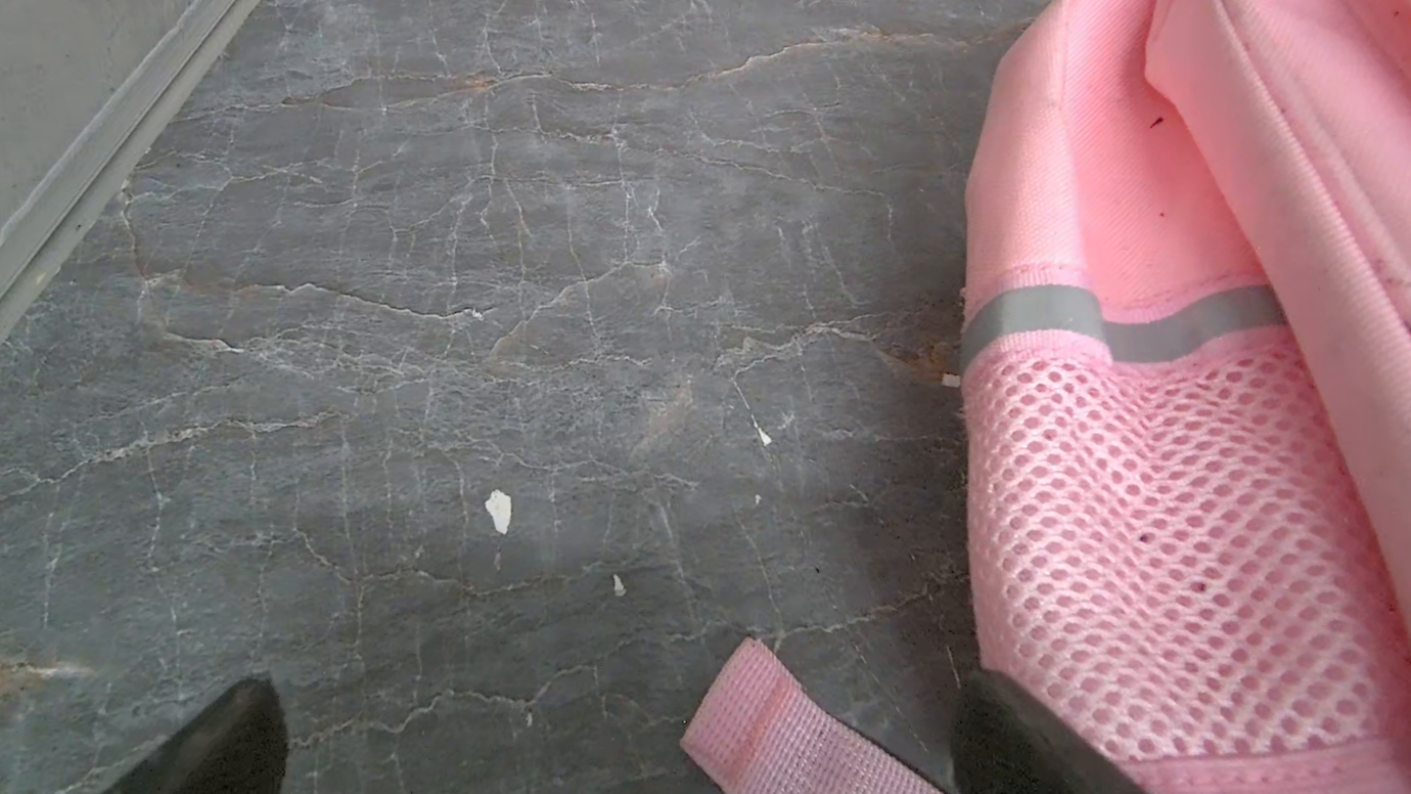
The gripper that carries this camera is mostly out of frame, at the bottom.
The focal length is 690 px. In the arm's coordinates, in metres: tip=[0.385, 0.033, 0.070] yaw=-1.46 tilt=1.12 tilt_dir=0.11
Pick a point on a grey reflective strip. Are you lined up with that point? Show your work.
Grey reflective strip: at (1053, 306)
Spot straight below the gripper: (610, 789)
Gap right in the image ≈ 0.085 m
Gap up in the image ≈ 0.067 m
Image right, in the arm's axes = (cos(yaw), sin(yaw)) = (cos(-1.46), sin(-1.46)) = (0.111, -0.994)
Image up, in the arm's axes = (-sin(yaw), cos(yaw)) = (0.994, 0.111)
Move = gap right × image right + gap up × image up = 0.085 × (0.111, -0.994) + 0.067 × (0.994, 0.111) = (0.076, -0.077) m
Goal = tip + move = (0.385, 0.033) + (0.076, -0.077) = (0.461, -0.044) m
Length of the move = √(0.076² + (-0.077)²) = 0.108 m
Lined up (within 0.02 m)? 0.108 ≥ 0.02, so no
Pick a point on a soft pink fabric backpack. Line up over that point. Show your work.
Soft pink fabric backpack: at (1285, 332)
Spot straight below the gripper: (610, 789)
Gap right in the image ≈ 0.120 m
Gap up in the image ≈ 0.057 m
Image right, in the arm's axes = (cos(yaw), sin(yaw)) = (cos(-1.46), sin(-1.46)) = (0.111, -0.994)
Image up, in the arm's axes = (-sin(yaw), cos(yaw)) = (0.994, 0.111)
Move = gap right × image right + gap up × image up = 0.120 × (0.111, -0.994) + 0.057 × (0.994, 0.111) = (0.070, -0.113) m
Goal = tip + move = (0.385, 0.033) + (0.070, -0.113) = (0.455, -0.080) m
Length of the move = √(0.070² + (-0.113)²) = 0.133 m
Lined up before moving (within 0.02 m)? 0.133 ≥ 0.02, so no
